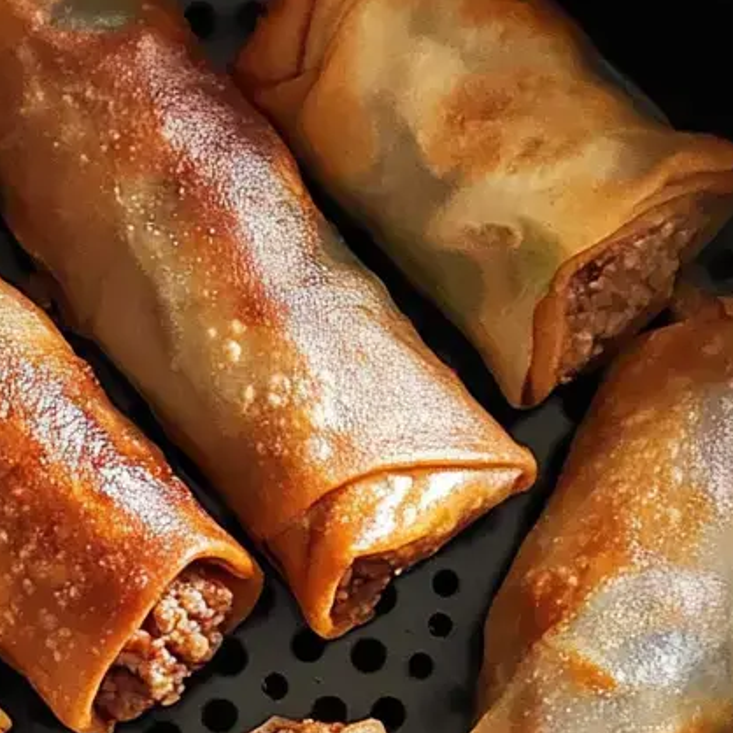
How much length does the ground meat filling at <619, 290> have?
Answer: about 1.2 inches
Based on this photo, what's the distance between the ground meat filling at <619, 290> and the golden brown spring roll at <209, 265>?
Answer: about 2.2 inches
